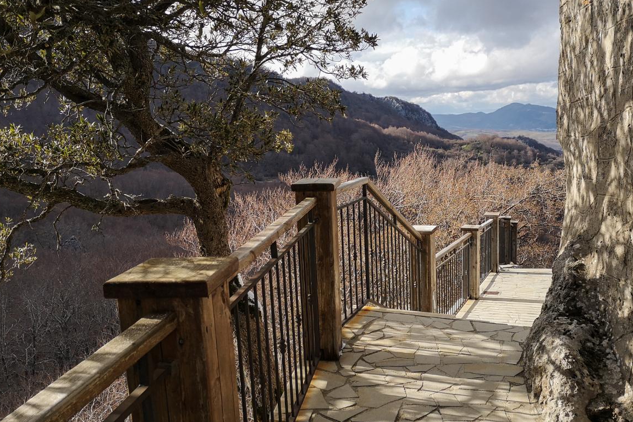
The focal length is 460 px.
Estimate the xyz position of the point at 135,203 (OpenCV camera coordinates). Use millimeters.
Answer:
(-2441, -104, 6226)

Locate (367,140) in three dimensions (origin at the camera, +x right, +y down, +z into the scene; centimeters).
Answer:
(384, -535, 3512)

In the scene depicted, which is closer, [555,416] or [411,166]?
[555,416]

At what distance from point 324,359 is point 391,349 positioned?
56 centimetres

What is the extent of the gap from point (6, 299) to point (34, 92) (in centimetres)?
1955

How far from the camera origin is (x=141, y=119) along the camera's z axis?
5.46m

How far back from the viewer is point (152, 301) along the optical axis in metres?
1.41

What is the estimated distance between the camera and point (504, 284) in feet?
30.5

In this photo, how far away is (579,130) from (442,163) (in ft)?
75.1

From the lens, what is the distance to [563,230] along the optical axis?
3523 mm

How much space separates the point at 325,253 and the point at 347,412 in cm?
104

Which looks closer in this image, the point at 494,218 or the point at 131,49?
the point at 131,49

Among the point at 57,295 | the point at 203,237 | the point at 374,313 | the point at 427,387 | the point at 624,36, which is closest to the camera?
the point at 624,36

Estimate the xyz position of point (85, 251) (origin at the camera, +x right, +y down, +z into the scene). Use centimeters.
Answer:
(-1289, 227, 2574)

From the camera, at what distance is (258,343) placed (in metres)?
2.24

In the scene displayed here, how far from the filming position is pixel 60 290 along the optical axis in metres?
21.4

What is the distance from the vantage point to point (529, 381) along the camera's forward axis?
3.00 metres

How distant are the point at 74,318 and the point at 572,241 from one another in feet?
71.5

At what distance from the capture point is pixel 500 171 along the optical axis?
80.2 feet

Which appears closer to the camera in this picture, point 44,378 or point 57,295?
point 44,378

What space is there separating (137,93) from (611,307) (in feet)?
15.3

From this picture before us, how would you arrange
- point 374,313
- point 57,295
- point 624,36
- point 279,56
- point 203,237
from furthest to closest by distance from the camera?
point 57,295
point 203,237
point 279,56
point 374,313
point 624,36

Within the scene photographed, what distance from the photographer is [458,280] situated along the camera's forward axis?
25.4 feet
